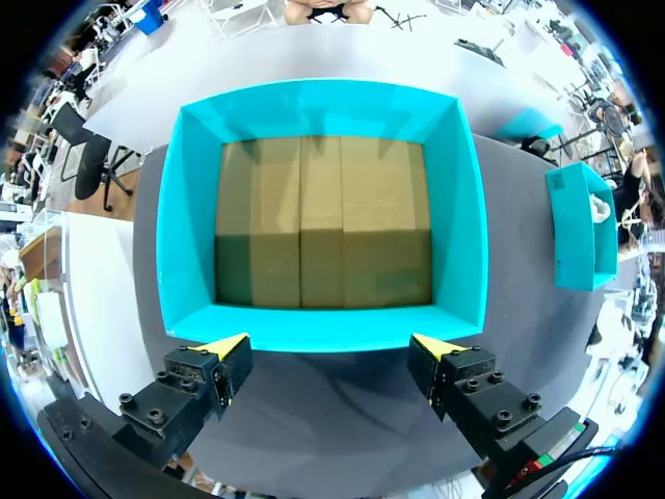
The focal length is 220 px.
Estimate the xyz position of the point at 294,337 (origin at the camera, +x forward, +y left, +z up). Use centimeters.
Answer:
(21.9, 3.8, -8.7)

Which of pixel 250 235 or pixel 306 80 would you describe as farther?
pixel 250 235

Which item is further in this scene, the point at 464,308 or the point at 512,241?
the point at 512,241

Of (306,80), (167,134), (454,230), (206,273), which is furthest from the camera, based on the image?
(167,134)

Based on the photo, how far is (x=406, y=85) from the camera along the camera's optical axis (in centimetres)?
19.9

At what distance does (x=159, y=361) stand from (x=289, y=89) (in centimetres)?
56.6

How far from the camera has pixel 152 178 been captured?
0.334 meters

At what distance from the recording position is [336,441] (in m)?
0.339

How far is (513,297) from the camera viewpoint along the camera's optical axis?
342 mm

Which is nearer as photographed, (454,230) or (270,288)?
(454,230)

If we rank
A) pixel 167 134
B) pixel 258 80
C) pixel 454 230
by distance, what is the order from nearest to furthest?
pixel 454 230
pixel 258 80
pixel 167 134

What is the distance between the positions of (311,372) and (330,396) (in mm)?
64

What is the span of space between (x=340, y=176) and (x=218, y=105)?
21.6 cm

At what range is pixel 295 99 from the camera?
0.771 ft

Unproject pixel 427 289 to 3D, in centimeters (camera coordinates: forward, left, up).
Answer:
(33.3, -15.8, -5.7)

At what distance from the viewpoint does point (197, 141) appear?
0.249 meters

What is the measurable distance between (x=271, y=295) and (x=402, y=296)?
0.206m

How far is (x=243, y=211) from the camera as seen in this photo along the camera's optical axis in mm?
330

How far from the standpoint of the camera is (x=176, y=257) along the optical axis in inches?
8.89

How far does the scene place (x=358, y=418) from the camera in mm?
340

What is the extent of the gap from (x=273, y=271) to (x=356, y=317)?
14.3cm

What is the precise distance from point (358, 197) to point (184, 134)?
277 millimetres

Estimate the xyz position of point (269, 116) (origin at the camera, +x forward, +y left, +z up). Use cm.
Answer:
(26.9, 9.0, 20.2)
